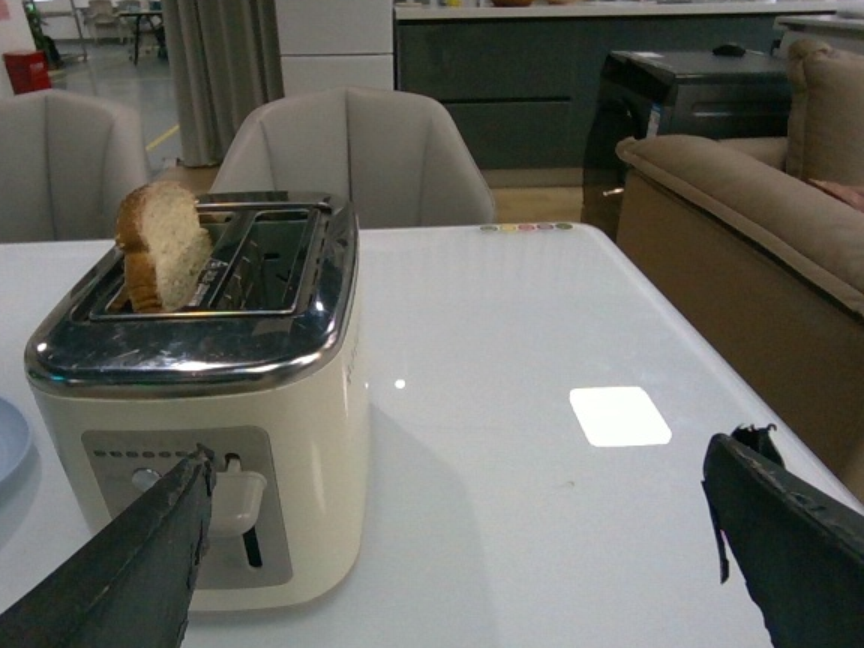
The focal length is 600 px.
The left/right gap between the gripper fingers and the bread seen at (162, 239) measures 13.7 cm left.
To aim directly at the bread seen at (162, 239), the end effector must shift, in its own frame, down.
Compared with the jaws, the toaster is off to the left.
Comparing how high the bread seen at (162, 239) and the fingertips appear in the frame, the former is higher.
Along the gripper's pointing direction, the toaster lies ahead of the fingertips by 13.2 cm.
